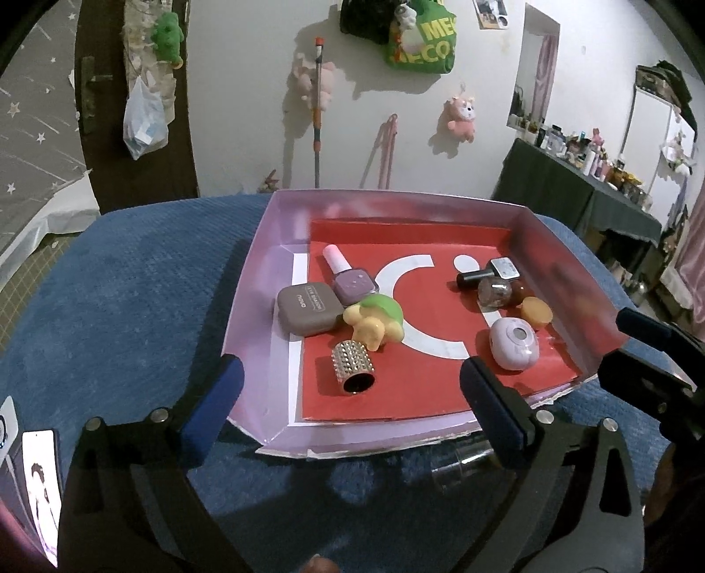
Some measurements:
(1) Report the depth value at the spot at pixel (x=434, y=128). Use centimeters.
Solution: Around 123.6 cm
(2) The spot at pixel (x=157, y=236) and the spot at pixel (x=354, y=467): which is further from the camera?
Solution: The spot at pixel (x=157, y=236)
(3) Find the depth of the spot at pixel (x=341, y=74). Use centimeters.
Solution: Around 101.9 cm
